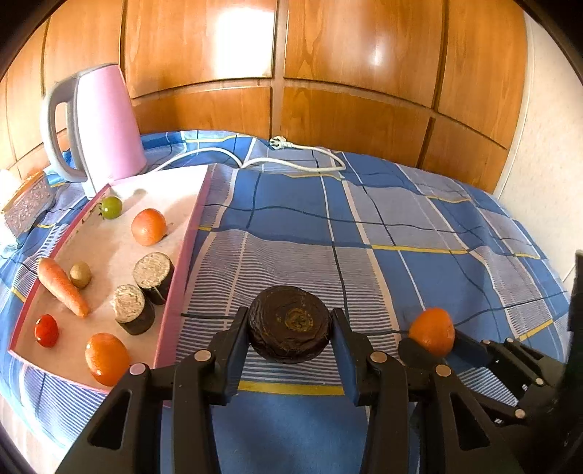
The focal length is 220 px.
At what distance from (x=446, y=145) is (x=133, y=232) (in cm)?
67.5

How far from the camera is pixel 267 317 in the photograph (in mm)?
100

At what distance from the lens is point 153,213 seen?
0.620 ft

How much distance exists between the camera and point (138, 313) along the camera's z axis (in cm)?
12.1

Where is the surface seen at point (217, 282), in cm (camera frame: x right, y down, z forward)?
(-6.0, 2.4, 18.0)

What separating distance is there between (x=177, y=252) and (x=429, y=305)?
0.804 feet

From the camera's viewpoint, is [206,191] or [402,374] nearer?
[402,374]

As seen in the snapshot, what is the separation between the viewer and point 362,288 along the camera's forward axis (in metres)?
0.19

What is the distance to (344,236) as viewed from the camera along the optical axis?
24.5cm

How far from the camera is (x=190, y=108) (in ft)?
1.25

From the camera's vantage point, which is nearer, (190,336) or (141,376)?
(141,376)

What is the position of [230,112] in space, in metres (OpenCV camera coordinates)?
(-0.128, -0.305, 0.400)

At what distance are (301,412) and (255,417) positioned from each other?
2.7cm

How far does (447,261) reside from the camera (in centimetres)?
22.5

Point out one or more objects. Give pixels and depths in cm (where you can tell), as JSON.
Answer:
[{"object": "small brown fruit", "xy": [80, 274]}, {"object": "white wall", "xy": [547, 146]}, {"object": "carrot", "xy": [62, 286]}, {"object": "patterned box", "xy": [27, 204]}, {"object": "dark brown round fruit", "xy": [290, 325], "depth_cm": 10.0}, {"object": "pink electric kettle", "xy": [102, 124]}]

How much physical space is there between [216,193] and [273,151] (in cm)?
19.7

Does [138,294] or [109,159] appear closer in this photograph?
[138,294]

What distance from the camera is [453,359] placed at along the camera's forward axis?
0.432 ft
